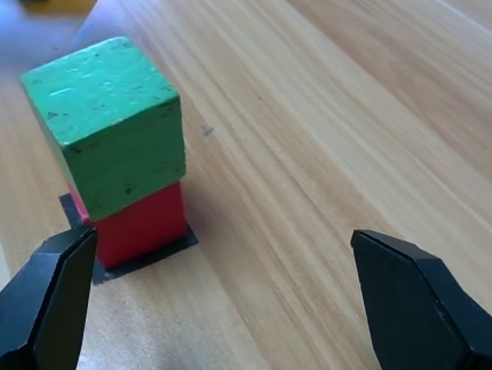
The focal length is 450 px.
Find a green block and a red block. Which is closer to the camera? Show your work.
Green block: at (108, 110), depth ≈ 13.7 cm
Red block: at (153, 221), depth ≈ 18.3 cm
Comparison: 13.7 < 18.3
Answer: green block
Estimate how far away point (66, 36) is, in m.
0.29
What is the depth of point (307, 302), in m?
0.18
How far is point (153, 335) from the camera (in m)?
0.18
